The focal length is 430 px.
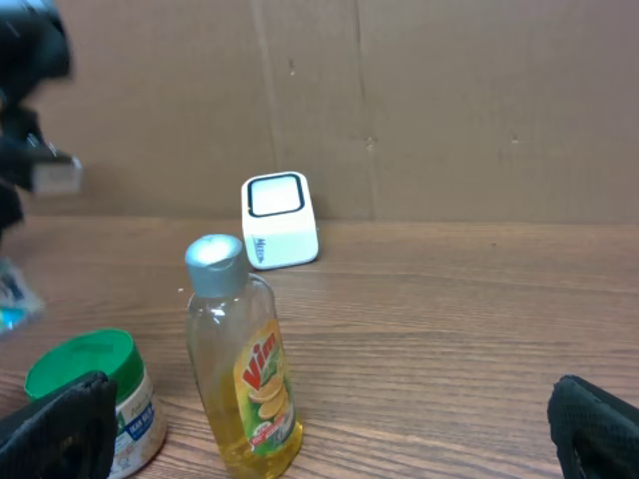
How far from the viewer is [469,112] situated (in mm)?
546

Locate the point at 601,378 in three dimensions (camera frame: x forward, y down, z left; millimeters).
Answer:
(319, 108, -218)

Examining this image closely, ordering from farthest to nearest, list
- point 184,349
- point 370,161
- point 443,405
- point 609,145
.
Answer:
point 370,161 > point 609,145 > point 184,349 > point 443,405

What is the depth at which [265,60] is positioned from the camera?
0.608 meters

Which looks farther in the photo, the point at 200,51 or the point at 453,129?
the point at 200,51

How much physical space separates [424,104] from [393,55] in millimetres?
74

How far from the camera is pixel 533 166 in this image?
548 mm

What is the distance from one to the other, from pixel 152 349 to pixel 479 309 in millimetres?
326

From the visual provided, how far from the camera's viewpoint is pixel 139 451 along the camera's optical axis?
0.979 feet

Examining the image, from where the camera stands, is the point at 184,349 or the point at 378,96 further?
the point at 378,96

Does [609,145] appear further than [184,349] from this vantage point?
Yes

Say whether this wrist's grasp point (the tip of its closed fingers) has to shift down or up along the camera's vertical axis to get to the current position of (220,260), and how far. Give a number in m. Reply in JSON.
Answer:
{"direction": "up", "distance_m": 0.024}

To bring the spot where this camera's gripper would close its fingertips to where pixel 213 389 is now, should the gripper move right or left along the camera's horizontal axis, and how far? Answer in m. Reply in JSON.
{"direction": "left", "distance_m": 0.066}

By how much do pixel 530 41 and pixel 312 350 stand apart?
1.409ft

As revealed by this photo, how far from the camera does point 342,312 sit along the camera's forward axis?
1.471 feet

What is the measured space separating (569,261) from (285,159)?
0.414 metres

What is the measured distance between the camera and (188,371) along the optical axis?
0.395 meters

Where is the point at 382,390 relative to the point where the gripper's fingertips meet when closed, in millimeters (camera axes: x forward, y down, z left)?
(246, 86, -46)

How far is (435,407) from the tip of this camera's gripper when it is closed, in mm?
255

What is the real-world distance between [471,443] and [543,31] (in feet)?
1.487

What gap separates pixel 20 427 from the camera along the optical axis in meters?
0.071

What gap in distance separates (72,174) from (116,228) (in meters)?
0.451

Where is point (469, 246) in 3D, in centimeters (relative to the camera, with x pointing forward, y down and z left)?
(53.9, 0.9, -19.1)

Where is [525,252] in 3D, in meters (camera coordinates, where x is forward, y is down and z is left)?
(0.507, 0.015, -0.249)

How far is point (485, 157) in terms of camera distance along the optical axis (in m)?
0.564

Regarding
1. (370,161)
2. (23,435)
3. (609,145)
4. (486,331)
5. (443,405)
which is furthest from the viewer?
(370,161)

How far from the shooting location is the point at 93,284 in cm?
58.0
